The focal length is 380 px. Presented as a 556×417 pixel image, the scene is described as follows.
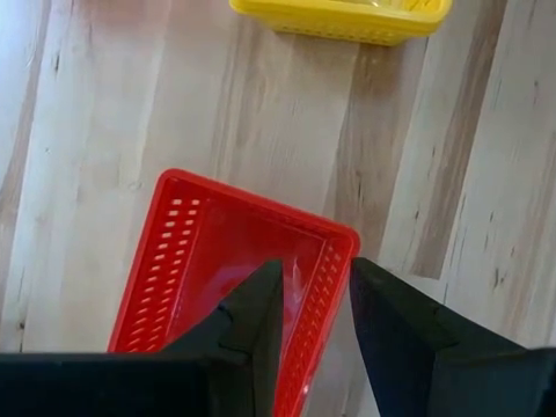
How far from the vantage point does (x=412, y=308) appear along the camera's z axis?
0.073 m

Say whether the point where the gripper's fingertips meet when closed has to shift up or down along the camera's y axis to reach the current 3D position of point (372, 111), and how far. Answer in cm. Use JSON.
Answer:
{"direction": "up", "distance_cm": 8.6}

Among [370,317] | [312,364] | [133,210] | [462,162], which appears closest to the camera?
[370,317]

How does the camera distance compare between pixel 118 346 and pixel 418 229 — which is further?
pixel 418 229

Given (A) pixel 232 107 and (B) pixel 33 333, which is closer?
(A) pixel 232 107

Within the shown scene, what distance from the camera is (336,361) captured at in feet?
0.868

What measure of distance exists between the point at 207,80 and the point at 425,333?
24.1cm

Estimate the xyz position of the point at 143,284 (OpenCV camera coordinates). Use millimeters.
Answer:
(-78, 44, 218)

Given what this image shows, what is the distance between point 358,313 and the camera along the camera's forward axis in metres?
0.095

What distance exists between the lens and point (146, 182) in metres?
0.273

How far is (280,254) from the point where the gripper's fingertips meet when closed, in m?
0.151

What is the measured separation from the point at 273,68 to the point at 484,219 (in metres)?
0.177

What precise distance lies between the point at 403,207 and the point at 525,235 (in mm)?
83

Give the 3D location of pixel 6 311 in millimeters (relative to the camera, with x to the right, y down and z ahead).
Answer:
(-208, 79, 289)

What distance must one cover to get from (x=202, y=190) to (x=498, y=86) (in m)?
0.205

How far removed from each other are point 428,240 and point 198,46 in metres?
0.208

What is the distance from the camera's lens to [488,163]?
248mm

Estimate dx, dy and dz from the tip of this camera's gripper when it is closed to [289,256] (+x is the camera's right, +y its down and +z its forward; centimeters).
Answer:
(-0.5, 1.3, 15.0)

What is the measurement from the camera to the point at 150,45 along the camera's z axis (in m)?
0.267

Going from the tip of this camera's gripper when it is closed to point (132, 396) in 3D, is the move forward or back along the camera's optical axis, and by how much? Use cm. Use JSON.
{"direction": "back", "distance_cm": 7.3}

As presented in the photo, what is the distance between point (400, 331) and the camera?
7.0 cm

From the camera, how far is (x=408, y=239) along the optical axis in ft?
0.838

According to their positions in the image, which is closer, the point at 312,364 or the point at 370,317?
the point at 370,317

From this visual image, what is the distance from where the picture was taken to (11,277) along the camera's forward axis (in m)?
0.287

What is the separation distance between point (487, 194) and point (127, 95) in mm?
259

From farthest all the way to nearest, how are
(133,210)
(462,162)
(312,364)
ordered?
1. (133,210)
2. (462,162)
3. (312,364)

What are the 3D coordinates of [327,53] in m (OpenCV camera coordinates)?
(0.034, -0.105, 0.255)
